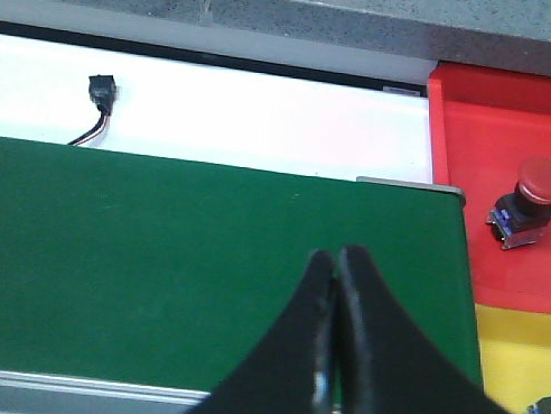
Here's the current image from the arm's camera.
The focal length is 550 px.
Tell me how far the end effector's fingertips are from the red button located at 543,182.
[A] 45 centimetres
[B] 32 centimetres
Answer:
[B]
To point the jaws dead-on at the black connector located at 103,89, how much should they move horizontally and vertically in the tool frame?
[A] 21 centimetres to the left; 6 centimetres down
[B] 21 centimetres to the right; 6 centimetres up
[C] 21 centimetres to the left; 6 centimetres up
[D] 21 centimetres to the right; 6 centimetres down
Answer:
[A]
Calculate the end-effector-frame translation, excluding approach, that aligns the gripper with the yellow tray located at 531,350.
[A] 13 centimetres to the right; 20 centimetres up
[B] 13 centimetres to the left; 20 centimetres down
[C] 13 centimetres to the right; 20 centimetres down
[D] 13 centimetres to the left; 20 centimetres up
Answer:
[C]
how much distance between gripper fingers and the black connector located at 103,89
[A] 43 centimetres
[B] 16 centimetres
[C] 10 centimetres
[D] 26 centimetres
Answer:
[A]
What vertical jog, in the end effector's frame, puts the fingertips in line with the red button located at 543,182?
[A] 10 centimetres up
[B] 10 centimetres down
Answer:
[B]
